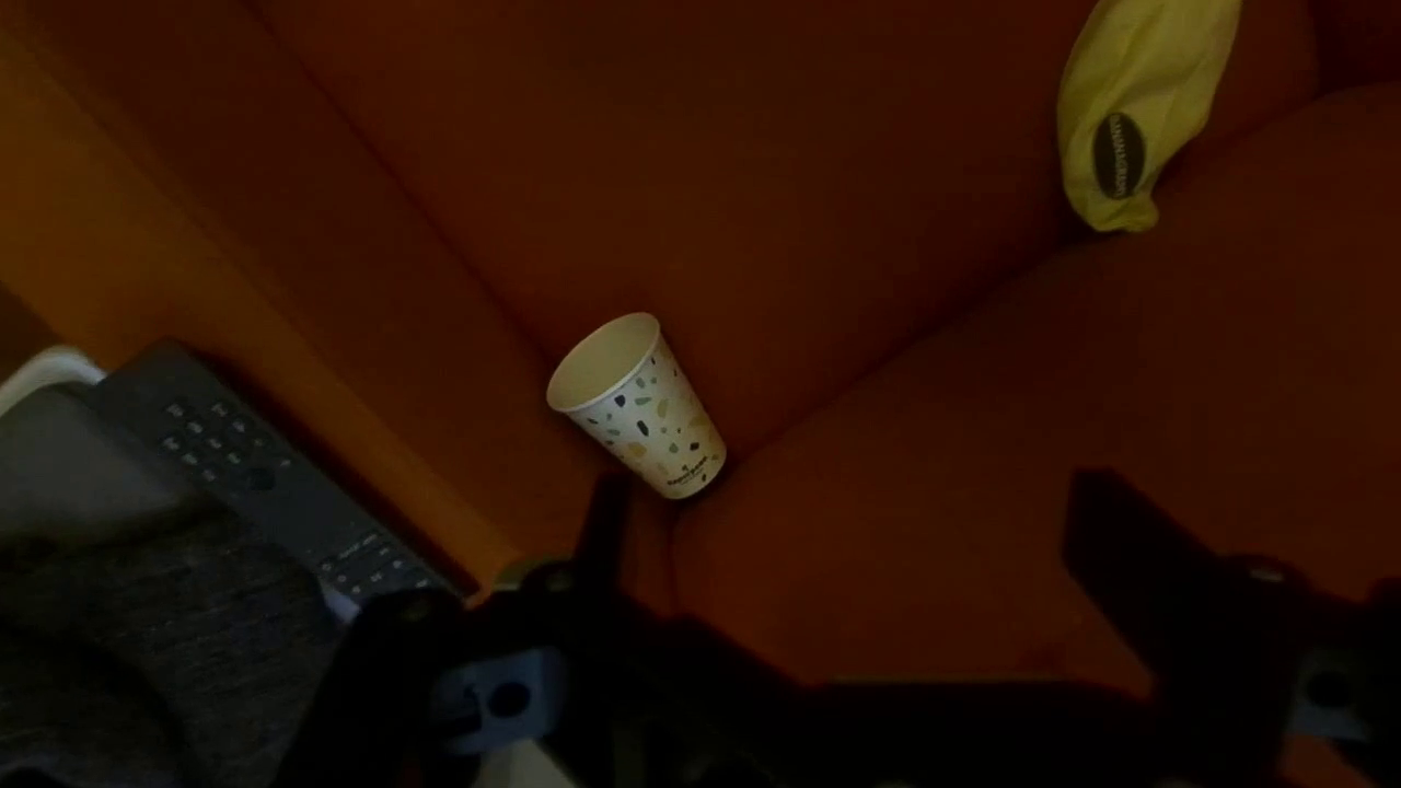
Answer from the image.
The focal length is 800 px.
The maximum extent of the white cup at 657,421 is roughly 130 mm.
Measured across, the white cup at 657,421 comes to 72 mm.
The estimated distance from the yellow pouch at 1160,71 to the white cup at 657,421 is 369 mm.
